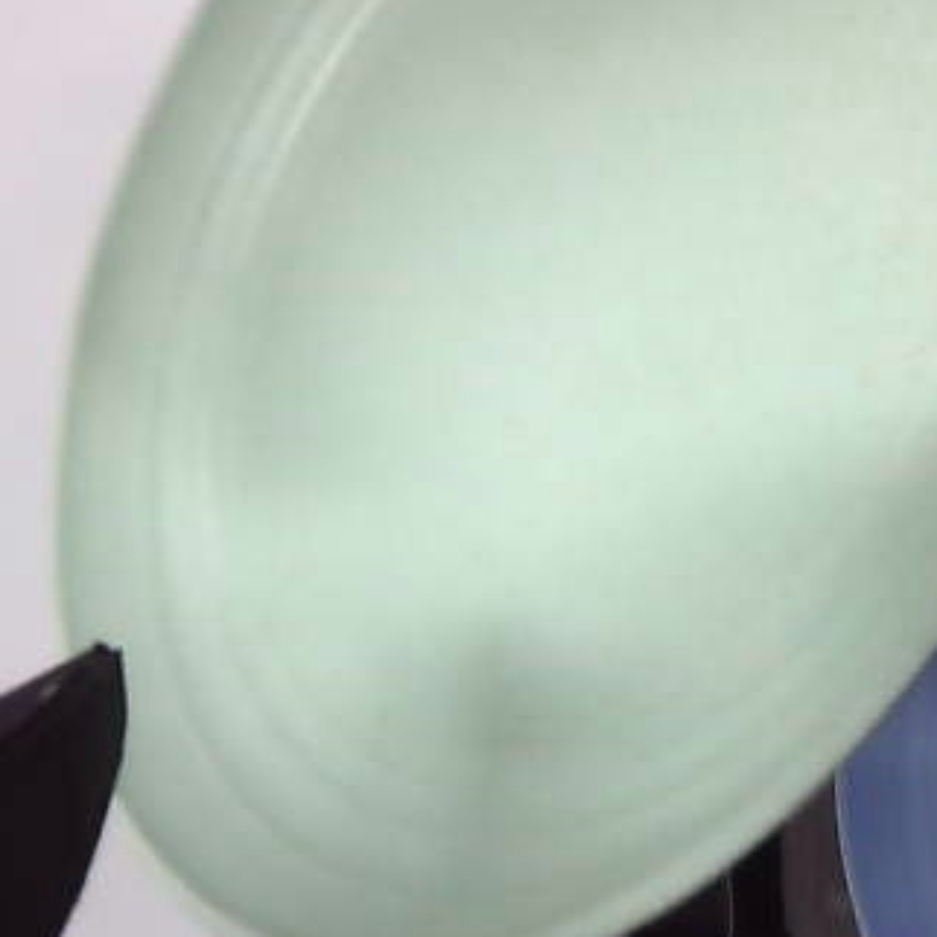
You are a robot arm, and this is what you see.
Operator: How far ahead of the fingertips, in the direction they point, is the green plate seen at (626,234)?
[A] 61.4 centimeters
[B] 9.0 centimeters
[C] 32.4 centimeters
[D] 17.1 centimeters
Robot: [B]
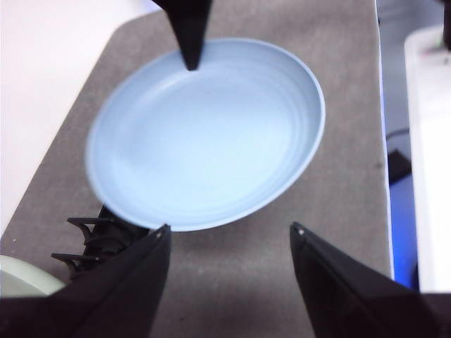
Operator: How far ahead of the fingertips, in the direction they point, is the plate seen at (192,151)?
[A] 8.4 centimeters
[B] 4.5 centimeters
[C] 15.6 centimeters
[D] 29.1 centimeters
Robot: [C]
